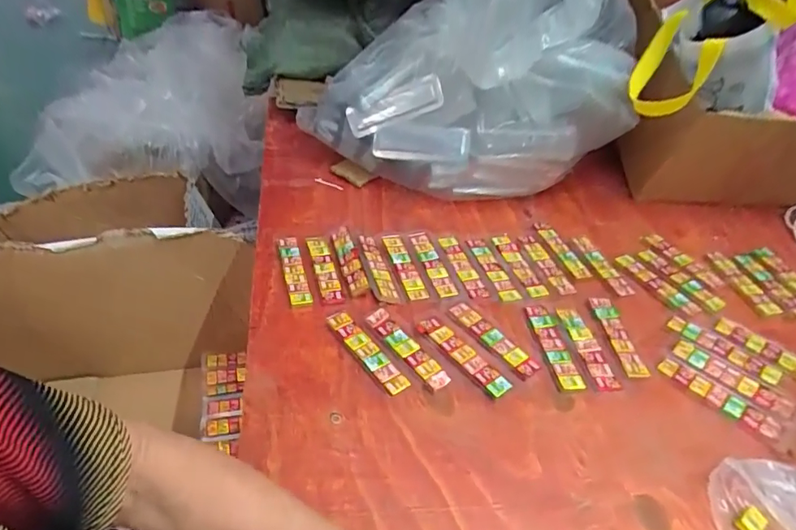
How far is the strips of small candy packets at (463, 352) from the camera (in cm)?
52.3
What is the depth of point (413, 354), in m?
0.523
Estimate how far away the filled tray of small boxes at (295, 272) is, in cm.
59.9
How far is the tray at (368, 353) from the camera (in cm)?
51.9
